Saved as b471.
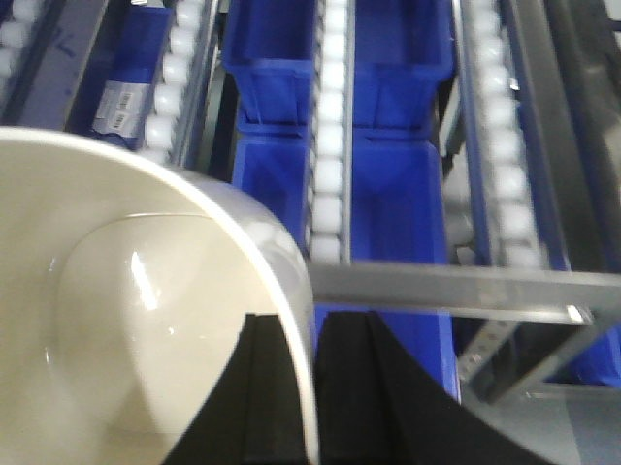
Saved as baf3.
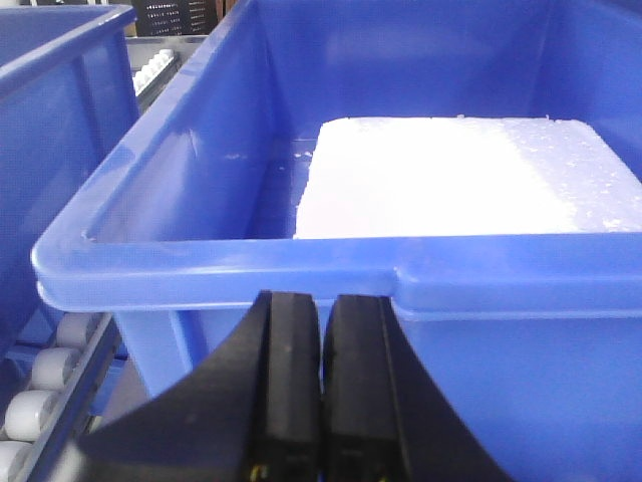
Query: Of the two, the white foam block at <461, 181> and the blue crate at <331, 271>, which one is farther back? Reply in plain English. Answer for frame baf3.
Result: Probably the white foam block.
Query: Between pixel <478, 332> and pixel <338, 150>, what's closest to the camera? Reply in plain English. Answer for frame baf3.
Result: Pixel <478, 332>, I think.
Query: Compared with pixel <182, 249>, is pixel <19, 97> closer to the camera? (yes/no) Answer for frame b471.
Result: No.
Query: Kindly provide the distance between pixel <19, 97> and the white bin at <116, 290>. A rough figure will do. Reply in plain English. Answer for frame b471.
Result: About 32 centimetres.
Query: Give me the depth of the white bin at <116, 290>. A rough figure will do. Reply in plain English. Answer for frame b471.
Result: About 17 centimetres from the camera.
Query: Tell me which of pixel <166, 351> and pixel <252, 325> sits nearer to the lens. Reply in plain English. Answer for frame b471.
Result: pixel <252, 325>
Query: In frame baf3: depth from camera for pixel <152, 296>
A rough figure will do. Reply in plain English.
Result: About 15 centimetres.
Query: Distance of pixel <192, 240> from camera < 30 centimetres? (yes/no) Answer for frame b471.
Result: Yes.
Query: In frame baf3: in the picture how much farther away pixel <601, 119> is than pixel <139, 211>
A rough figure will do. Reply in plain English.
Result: Around 24 centimetres, I think.
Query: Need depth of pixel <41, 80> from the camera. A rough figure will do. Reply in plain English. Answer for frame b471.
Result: I'd say 42 centimetres.
